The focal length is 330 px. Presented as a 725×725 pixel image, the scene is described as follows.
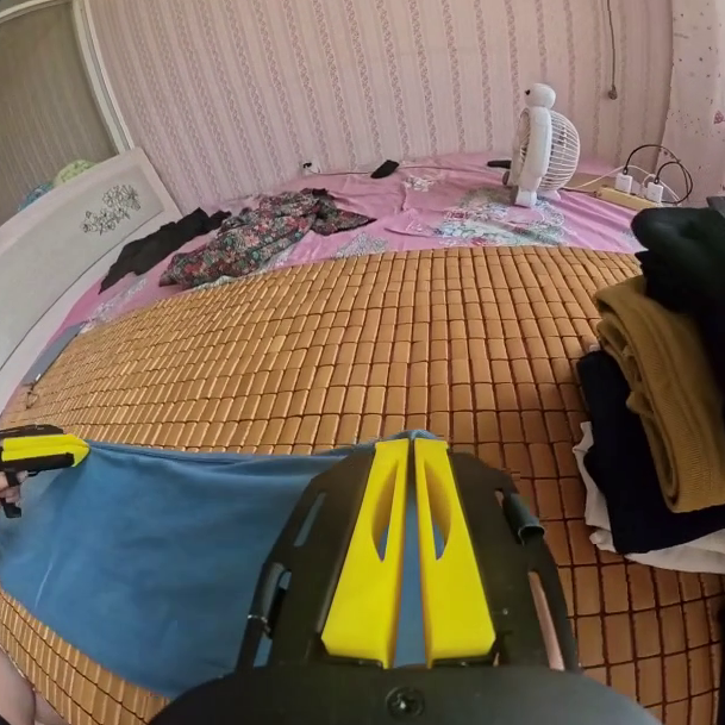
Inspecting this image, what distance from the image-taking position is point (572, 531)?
21.0 centimetres

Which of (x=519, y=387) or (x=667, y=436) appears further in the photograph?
(x=519, y=387)

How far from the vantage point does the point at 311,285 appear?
62.9cm

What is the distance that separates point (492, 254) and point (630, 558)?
538 millimetres

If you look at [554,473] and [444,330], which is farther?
[444,330]

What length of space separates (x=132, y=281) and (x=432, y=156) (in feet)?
4.413

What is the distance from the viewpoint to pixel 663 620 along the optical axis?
0.130 metres

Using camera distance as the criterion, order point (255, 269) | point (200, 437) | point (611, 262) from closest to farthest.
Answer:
point (200, 437)
point (611, 262)
point (255, 269)

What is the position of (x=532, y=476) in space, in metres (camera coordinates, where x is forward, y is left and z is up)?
(0.258, -0.150, -0.097)

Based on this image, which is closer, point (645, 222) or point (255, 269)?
point (645, 222)

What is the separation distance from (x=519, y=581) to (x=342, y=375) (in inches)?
14.46

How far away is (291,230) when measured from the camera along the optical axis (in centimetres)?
83.8

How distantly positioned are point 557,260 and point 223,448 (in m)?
0.604

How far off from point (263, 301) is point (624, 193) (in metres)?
1.006

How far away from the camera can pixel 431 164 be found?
4.118ft

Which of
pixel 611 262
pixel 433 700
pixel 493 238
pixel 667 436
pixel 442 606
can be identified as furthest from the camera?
pixel 493 238

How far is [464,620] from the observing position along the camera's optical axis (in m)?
0.049

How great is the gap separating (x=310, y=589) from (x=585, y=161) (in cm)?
179.3

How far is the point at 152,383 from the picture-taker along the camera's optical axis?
542mm

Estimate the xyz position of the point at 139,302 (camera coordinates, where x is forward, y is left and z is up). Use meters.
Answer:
(0.906, 0.666, 0.207)

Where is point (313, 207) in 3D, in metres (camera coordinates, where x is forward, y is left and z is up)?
(0.933, 0.146, 0.446)

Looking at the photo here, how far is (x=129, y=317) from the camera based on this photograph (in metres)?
0.847

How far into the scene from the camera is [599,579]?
6.89 inches
